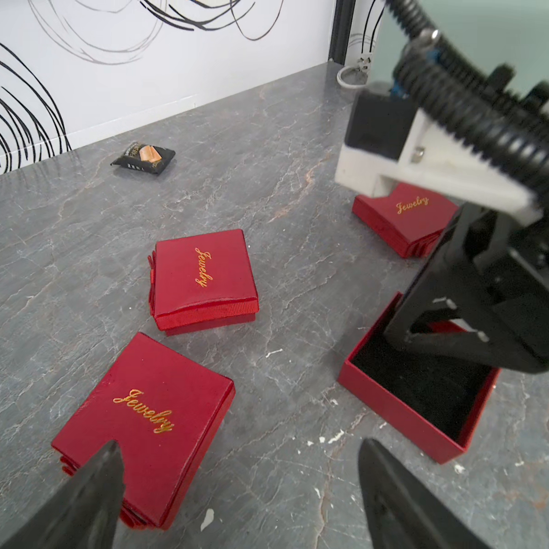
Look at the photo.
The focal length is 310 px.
Q: If the gripper moves 18 centimeters in the direction it points, is it still short of the open red box near [392, 419], or not? Yes or no?
A: No.
Q: The open red box near [392, 419] left of the gripper? Yes or no?
A: No.
